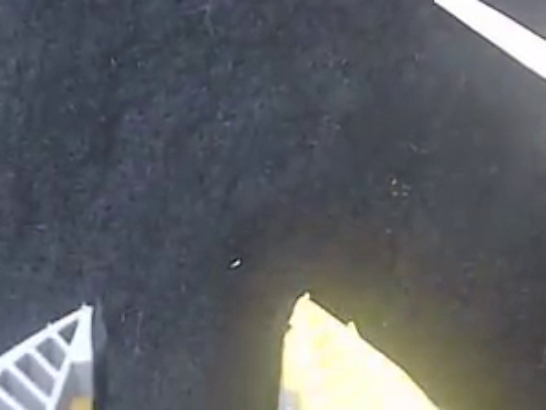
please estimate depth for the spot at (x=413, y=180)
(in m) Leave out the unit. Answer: 0.169
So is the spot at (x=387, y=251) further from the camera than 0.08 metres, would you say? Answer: Yes
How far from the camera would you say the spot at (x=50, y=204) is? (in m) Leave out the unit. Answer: 0.161
